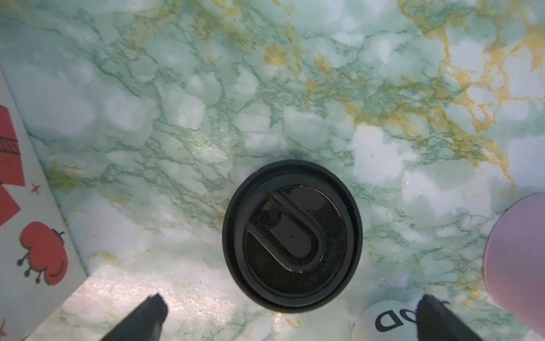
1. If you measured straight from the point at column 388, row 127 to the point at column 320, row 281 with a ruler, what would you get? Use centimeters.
12cm
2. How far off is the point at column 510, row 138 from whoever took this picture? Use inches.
8in
